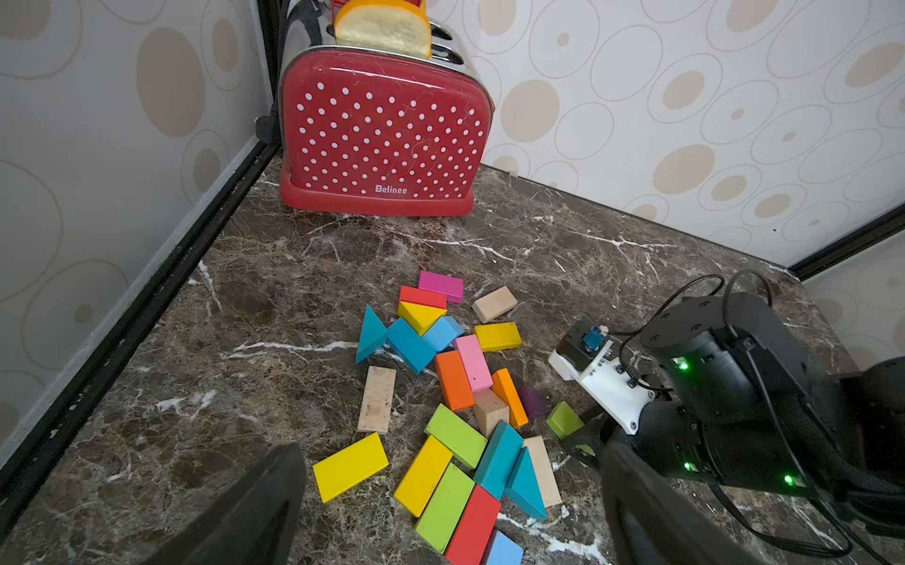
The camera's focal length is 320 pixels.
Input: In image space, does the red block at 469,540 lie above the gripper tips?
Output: no
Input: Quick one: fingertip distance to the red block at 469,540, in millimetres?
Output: 247 millimetres
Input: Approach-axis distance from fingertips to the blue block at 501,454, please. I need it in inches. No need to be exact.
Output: 6 inches
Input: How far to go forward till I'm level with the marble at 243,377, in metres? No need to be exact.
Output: 0.18 metres
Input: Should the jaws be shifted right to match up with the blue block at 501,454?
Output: yes
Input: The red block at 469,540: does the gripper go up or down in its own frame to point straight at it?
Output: down
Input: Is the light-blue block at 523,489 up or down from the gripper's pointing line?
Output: down
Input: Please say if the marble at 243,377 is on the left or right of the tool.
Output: left
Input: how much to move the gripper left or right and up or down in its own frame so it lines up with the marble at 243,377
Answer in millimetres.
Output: left: 202 millimetres; down: 131 millimetres
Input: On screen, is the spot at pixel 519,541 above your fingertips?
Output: no
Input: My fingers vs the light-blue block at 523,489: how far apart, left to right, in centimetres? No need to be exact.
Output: right: 7 centimetres
